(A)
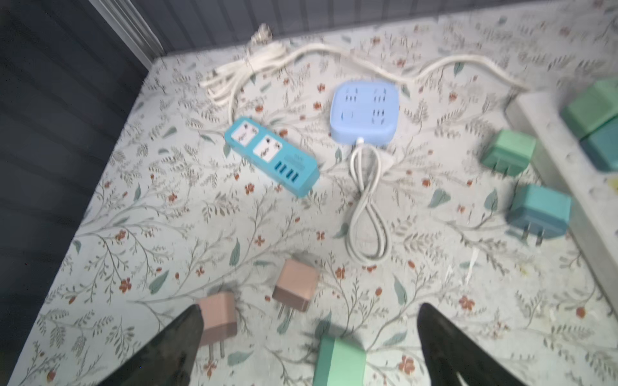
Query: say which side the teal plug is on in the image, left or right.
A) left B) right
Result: B) right
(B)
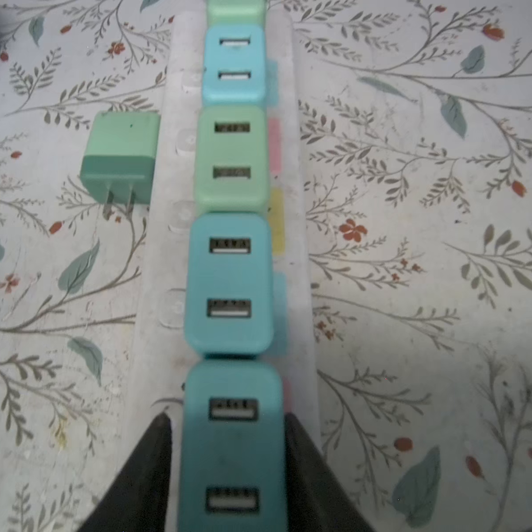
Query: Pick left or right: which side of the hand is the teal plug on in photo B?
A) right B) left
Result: B) left
